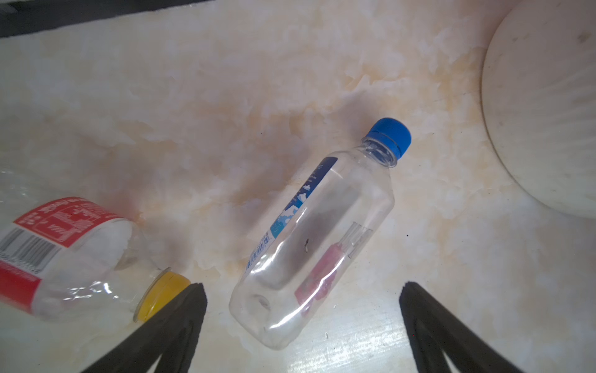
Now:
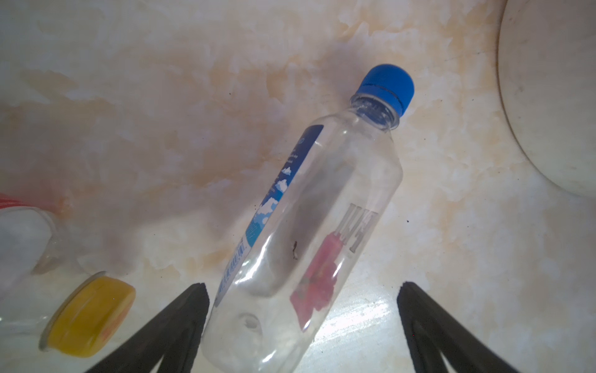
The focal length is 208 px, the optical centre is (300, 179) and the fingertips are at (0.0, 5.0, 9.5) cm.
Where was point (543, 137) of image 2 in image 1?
[525, 164]
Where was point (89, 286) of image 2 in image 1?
[163, 277]
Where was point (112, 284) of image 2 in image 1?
[177, 277]
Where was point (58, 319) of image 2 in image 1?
[145, 300]
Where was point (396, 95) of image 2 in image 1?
[395, 143]
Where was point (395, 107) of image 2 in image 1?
[394, 151]
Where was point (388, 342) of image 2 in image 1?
[393, 343]
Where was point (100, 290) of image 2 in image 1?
[170, 280]
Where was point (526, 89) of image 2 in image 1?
[505, 124]
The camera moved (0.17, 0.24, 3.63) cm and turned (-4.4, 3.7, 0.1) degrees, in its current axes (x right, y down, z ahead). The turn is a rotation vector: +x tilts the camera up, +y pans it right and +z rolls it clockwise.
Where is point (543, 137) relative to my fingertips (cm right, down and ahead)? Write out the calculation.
Match in image 1: (525, 164)
Lens distortion: small
With the camera's turn undone = (525, 164) rotated by (4.4, -3.7, -0.1) degrees = (499, 149)
Shift in x = 499 − 543 = -44 px
Pixels from centre = 499 − 300 = 199 px
Depth = (focal length × move right − pixels from centre × move ahead) ÷ shift = (208 × 0.17 − 199 × 3.63) ÷ (-44) = (35.36 − 722.37) ÷ (-44) = -687.01 ÷ (-44) = 15.6 cm
Right of the camera ≈ 18.4 cm
Down from the camera ≈ -2.9 cm
Offset = (right, down, depth) − fingertips = (18.4, -2.9, 15.6) − (0.0, 5.0, 9.5) = (18.4, -7.9, 6.1) cm
Would the fingertips close on that exact spot? no
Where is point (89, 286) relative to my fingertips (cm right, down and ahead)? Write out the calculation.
Match in image 1: (163, 277)
Lens distortion: small
With the camera's turn undone = (163, 277) rotated by (4.4, -3.7, -0.1) degrees = (148, 262)
Shift in x = 148 − 89 = 59 px
Pixels from centre = 148 − 300 = -152 px
Depth = (focal length × move right − pixels from centre × move ahead) ÷ shift = (208 × 0.17 − (-152) × 3.63) ÷ 59 = (35.36 − (-551.76)) ÷ 59 = 587.12 ÷ 59 = 10.0 cm
Right of the camera ≈ -10.2 cm
Down from the camera ≈ 4.8 cm
Offset = (right, down, depth) − fingertips = (-10.2, 4.8, 10.0) − (0.0, 5.0, 9.5) = (-10.2, -0.2, 0.5) cm
Would the fingertips close on that exact spot? no
